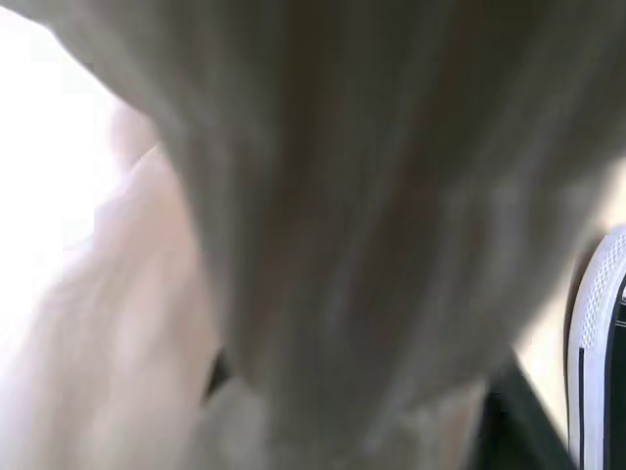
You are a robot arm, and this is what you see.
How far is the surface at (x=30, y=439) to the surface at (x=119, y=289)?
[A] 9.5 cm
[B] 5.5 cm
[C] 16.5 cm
B

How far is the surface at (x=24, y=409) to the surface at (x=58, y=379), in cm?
1.3 cm.

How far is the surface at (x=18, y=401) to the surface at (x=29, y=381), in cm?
0.9 cm.

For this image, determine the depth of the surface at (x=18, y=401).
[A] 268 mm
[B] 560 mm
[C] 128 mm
C

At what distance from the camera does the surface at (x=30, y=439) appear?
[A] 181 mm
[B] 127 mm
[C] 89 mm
B

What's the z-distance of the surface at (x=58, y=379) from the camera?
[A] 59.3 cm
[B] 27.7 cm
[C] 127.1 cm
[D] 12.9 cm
D

